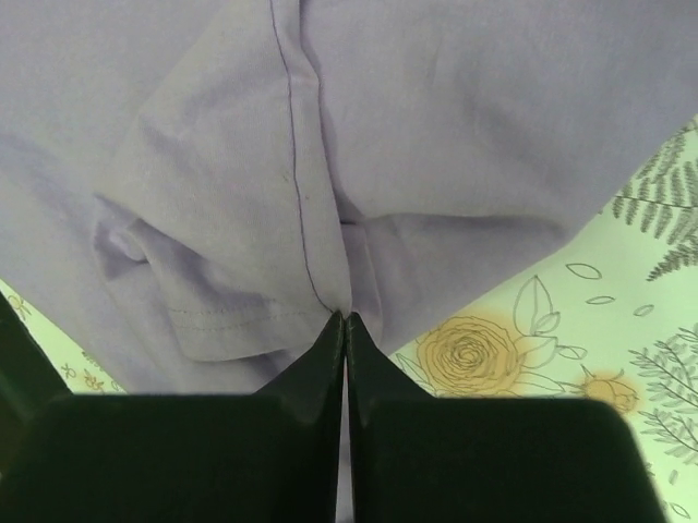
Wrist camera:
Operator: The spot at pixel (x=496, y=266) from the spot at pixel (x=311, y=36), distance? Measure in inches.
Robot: Close to 4.1 inches.
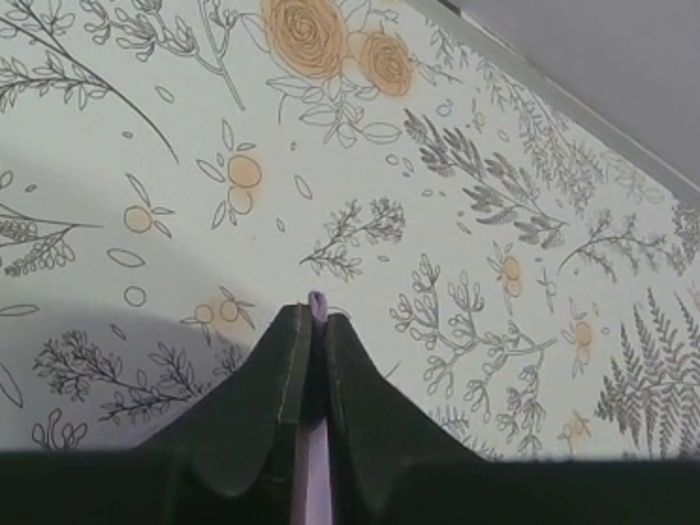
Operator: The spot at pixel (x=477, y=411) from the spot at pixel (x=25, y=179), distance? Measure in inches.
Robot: Close to 7.5 inches.
